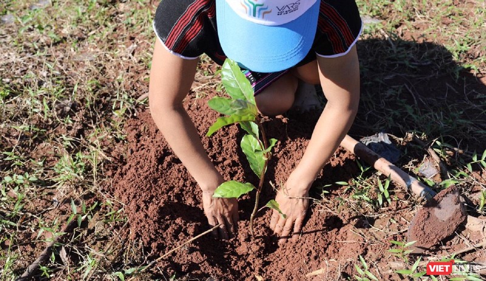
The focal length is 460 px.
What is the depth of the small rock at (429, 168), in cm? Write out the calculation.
Opposite edges: (422, 162), (435, 175)
Actual size ≈ 8.9 cm
Size in pixels = √((435 - 422)² + (175 - 162)²) = 18 px
Distance = focal length × actual size / size in pixels = 460 × 8.9 / 18 = 227.4 cm
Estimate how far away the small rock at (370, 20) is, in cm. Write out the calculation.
Opposite edges: (361, 20), (382, 20)
Actual size ≈ 13.3 cm
Size in pixels = 382 - 361 = 21 px
Distance = focal length × actual size / size in pixels = 460 × 13.3 / 21 = 291.3 cm
